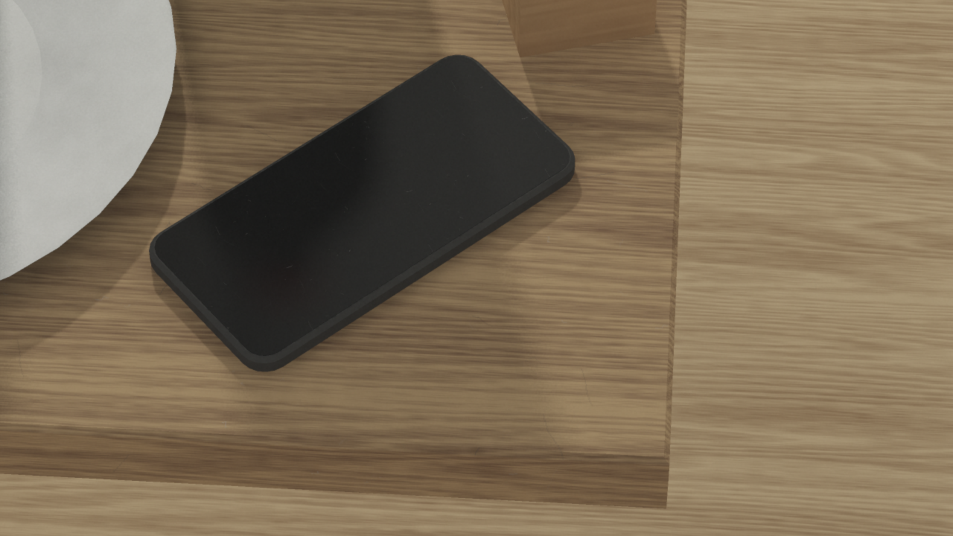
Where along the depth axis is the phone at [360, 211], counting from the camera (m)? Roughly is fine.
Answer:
approx. 1.3 m
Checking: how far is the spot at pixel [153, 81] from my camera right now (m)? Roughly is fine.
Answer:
approx. 1.3 m
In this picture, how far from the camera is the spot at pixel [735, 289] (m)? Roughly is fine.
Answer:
approx. 2.1 m
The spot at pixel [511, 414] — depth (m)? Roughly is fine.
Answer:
approx. 1.2 m
